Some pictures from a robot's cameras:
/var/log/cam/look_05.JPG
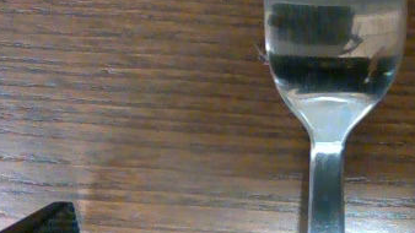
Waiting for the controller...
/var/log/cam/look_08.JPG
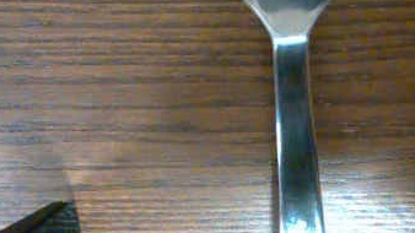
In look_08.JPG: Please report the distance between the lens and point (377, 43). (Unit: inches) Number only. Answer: 3.4
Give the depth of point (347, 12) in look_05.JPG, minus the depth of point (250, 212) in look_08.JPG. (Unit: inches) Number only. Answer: -1.1
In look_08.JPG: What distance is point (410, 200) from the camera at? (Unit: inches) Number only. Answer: 3.8
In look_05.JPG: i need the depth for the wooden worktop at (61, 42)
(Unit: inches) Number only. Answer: 3.9
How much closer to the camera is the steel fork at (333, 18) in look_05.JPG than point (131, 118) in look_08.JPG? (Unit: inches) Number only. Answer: 0.9
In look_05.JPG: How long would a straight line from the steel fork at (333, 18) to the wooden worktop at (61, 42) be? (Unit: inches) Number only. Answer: 2.5
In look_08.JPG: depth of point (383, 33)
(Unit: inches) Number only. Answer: 3.4
